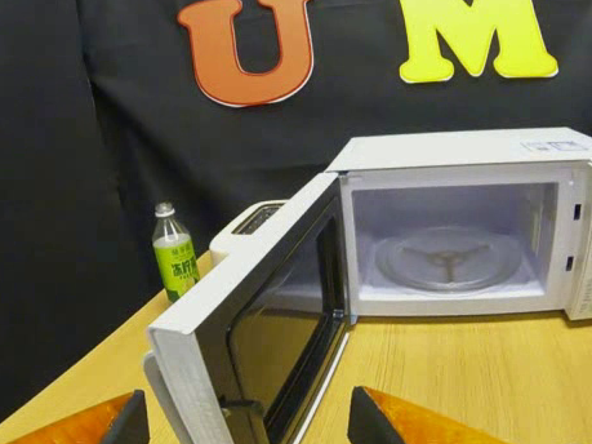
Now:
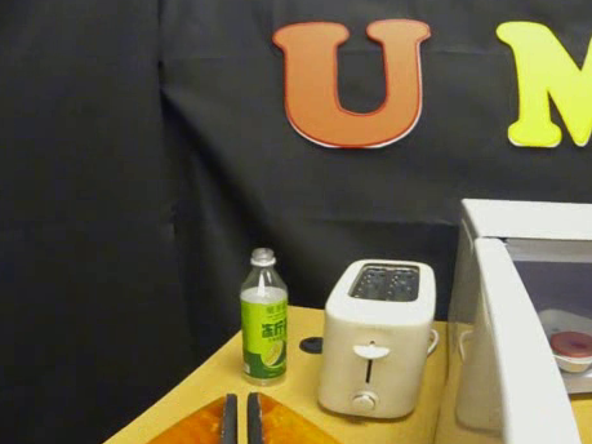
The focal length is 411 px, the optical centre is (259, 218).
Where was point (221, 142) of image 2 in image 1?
[145, 116]
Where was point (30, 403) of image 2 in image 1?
[22, 363]
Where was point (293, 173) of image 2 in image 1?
[211, 135]
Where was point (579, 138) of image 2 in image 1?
[474, 69]
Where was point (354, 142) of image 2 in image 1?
[257, 100]
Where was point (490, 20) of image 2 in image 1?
out of view
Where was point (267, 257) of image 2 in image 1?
[167, 209]
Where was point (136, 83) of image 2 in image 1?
[65, 77]
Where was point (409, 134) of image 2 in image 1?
[306, 86]
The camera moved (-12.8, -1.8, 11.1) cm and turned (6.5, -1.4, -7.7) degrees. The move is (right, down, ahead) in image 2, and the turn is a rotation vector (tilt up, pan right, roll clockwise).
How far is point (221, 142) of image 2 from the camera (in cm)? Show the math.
Same point in image 1: (145, 116)
Lens distortion: too large to triangulate
Estimated depth: about 78.5 cm
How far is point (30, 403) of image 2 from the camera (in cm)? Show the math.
Same point in image 1: (22, 363)
Lens distortion: too large to triangulate
Estimated depth: about 62.5 cm
